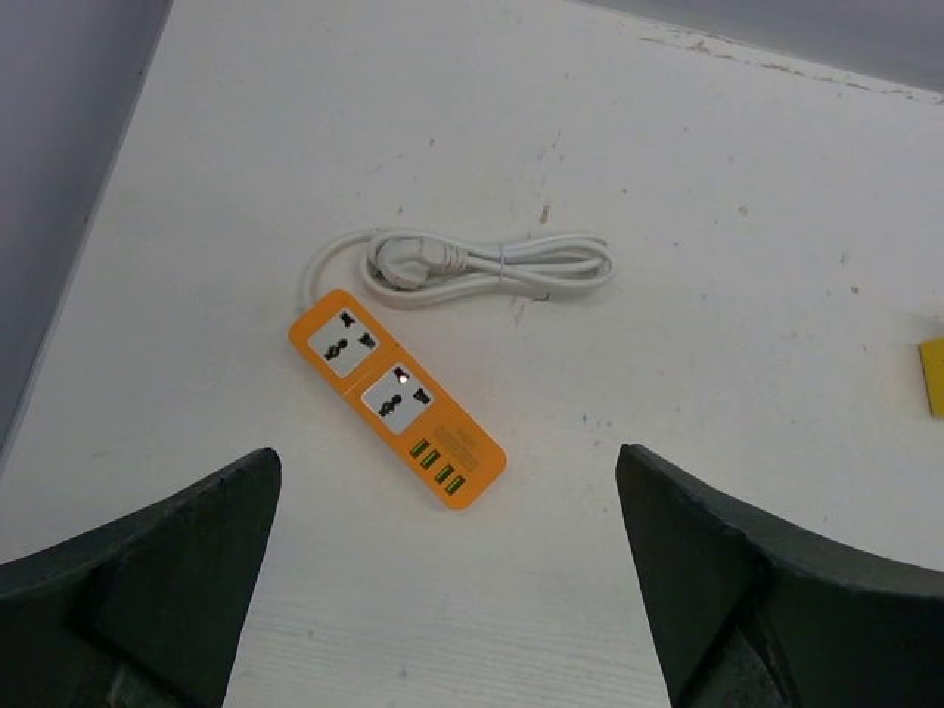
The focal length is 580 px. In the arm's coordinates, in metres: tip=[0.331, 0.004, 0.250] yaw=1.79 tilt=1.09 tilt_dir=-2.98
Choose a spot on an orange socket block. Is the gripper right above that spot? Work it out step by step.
Orange socket block: pixel (381, 382)
Spot straight below the gripper: (429, 480)
Offset right in the image ≈ -0.031 m
Offset up in the image ≈ 0.059 m
Image right, in the arm's axes = (cos(yaw), sin(yaw)) = (cos(1.79), sin(1.79)) = (-0.217, 0.976)
Image up, in the arm's axes = (-sin(yaw), cos(yaw)) = (-0.976, -0.217)
Move = offset right * image right + offset up * image up = -0.031 * (-0.217, 0.976) + 0.059 * (-0.976, -0.217) = (-0.051, -0.043) m
Target = tip + move = (0.331, 0.004) + (-0.051, -0.043) = (0.280, -0.039) m
Length of the move = sqrt((-0.051)^2 + (-0.043)^2) = 0.067 m
Lined up (within 0.02 m)? 0.067 >= 0.02, so no
